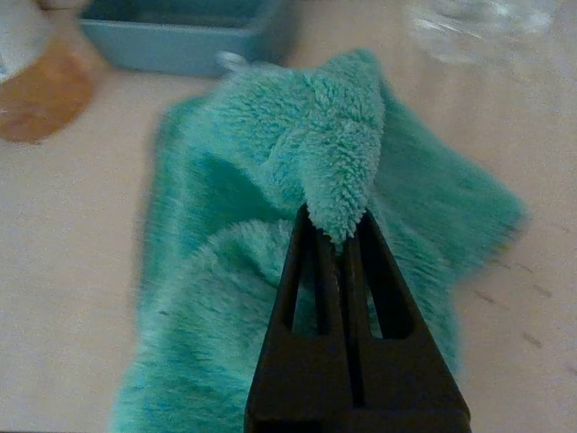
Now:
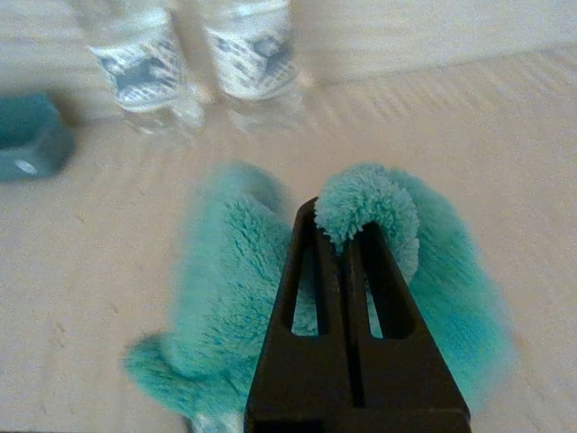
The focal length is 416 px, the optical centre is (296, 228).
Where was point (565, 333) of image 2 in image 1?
out of view
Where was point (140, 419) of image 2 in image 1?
out of view
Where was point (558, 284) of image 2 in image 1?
out of view
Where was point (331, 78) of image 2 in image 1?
out of view
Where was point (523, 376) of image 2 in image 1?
out of view
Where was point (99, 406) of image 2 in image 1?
out of view
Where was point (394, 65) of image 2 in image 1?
out of view
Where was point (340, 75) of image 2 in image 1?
out of view
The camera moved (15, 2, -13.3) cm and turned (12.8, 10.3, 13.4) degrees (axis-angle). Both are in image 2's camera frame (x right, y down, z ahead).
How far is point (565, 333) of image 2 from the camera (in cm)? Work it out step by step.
Same point in image 1: out of view, so can't triangulate
Depth by eye ~ 25.5 cm
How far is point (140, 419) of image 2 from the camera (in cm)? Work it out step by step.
Same point in image 1: out of view, so can't triangulate
Depth by eye ~ 25.5 cm
